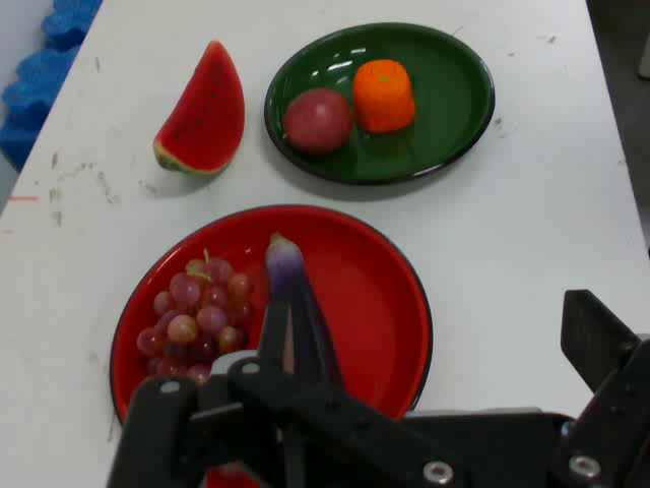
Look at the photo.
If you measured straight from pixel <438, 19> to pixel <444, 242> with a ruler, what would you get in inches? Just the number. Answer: 12.1
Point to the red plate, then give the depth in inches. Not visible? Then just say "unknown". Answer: <376, 295>, 19.6 inches
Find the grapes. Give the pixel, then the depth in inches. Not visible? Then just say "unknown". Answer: <194, 315>, 18.3 inches
